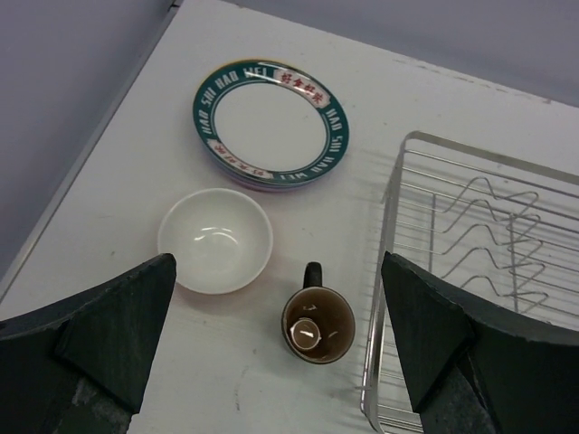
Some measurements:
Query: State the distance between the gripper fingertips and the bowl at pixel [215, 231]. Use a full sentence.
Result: The distance separating the bowl from the fingertips is 0.268 m.
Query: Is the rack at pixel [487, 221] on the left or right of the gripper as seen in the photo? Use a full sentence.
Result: Compared with the jaws, the rack is off to the right.
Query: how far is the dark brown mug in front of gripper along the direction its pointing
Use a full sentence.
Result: Moving straight along its axis, the tool tip reaches the level of the dark brown mug after 0.089 m.
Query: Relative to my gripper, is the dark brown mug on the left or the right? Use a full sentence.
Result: For alignment with the dark brown mug, the direction of travel is right.
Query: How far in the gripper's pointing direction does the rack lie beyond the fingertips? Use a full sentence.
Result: Along where the gripper points, the separation between its tips and the rack is 0.242 m.
